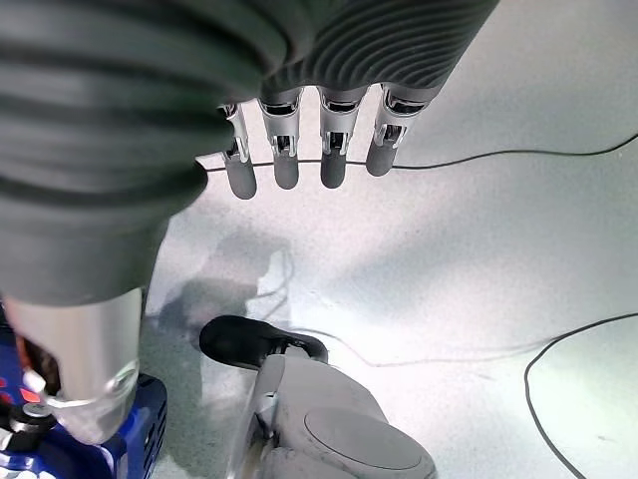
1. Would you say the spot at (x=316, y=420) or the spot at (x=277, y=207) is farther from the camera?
the spot at (x=277, y=207)
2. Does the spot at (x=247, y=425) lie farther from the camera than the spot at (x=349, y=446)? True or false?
true
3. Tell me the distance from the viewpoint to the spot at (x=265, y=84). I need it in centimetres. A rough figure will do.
~7 centimeters
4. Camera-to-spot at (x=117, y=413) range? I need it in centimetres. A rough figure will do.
~9 centimeters
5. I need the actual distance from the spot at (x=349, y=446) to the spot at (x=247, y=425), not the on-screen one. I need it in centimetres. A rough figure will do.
~6 centimeters
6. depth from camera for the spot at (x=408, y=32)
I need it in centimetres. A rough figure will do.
~6 centimeters
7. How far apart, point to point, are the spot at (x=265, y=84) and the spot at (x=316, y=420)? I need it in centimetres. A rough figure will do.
~18 centimeters
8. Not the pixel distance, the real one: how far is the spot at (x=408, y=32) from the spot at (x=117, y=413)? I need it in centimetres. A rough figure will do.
~12 centimeters
